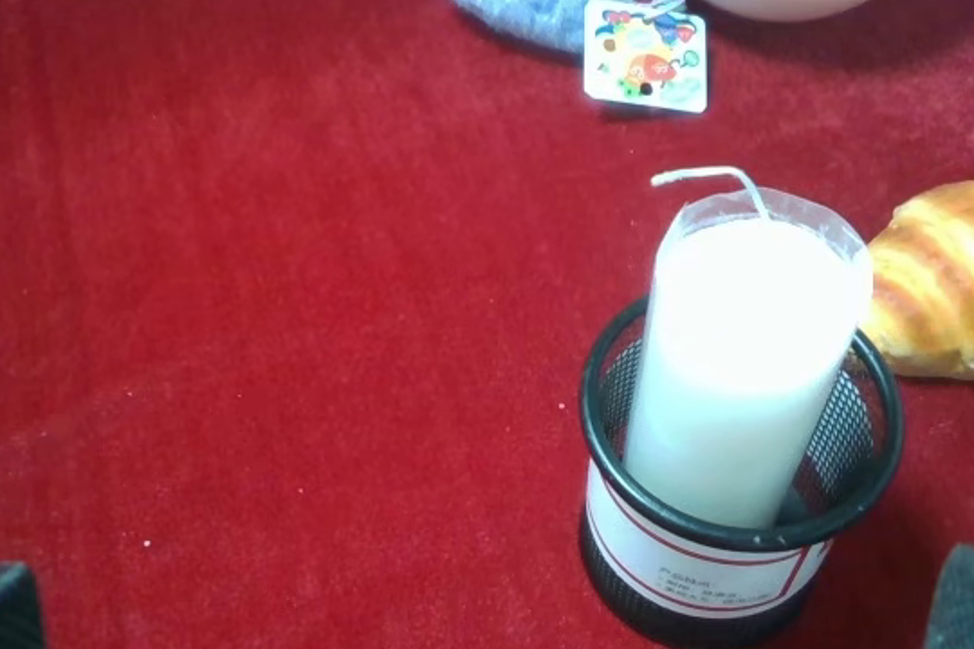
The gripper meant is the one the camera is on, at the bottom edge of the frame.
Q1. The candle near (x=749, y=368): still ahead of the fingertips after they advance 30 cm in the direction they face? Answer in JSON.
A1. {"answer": false}

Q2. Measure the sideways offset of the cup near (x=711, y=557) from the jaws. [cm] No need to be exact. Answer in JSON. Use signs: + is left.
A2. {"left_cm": -7}

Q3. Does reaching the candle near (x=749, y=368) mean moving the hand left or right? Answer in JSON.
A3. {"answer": "right"}

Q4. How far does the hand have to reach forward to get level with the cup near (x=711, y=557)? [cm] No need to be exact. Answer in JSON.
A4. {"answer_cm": 15}

